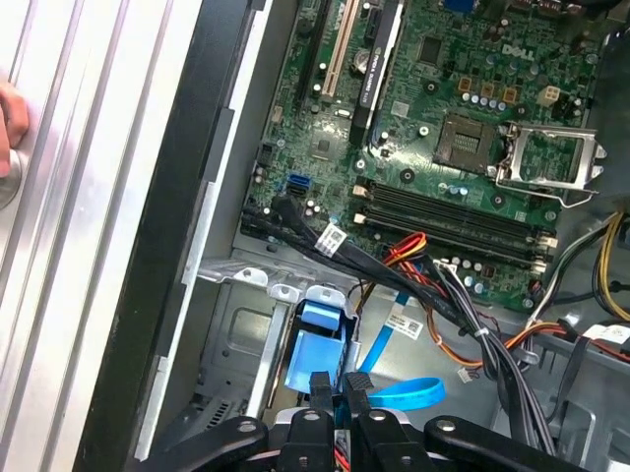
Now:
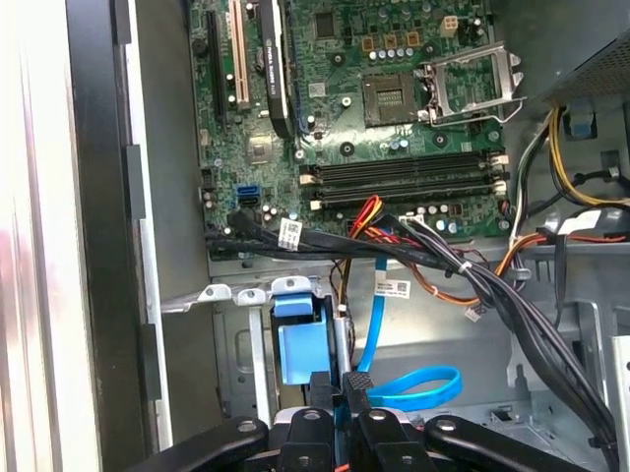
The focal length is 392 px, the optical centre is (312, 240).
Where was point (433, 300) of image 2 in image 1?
[432, 347]
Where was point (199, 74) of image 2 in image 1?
[294, 52]
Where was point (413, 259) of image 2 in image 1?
[436, 306]
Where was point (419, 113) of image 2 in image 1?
[488, 168]
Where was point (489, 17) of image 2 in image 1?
[589, 100]
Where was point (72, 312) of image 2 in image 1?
[91, 230]
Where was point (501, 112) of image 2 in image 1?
[565, 196]
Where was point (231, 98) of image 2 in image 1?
[317, 87]
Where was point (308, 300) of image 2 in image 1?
[337, 316]
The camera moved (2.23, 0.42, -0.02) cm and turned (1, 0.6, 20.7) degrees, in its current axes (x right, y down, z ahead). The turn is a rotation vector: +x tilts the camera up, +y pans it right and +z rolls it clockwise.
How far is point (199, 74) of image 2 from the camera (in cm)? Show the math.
Same point in image 1: (294, 52)
Lens distortion: small
Without the rotation = (294, 52) rotated by (-1, -0.6, -20.7) degrees = (226, 79)
Parallax in x = 226 - 199 = 27 px
Pixels from centre = 226 - 312 = -86 px
Depth = (focal length · move right - pixels from centre · move ahead) / parallax = (392 · 2.23 - (-86) · (-0.02)) / 27 = (874.16 - 1.72) / 27 = 872.44 / 27 = 32.3 cm
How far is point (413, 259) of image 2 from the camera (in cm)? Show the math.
Same point in image 1: (436, 306)
Lens distortion: small
Without the rotation = (436, 306) rotated by (-1, -0.6, -20.7) degrees = (448, 265)
Parallax in x = 448 - 413 = 35 px
Pixels from centre = 448 - 312 = 136 px
Depth = (focal length · move right - pixels from centre · move ahead) / parallax = (392 · 2.23 - 136 · (-0.02)) / 35 = (874.16 - (-2.72)) / 35 = 876.88 / 35 = 25.1 cm
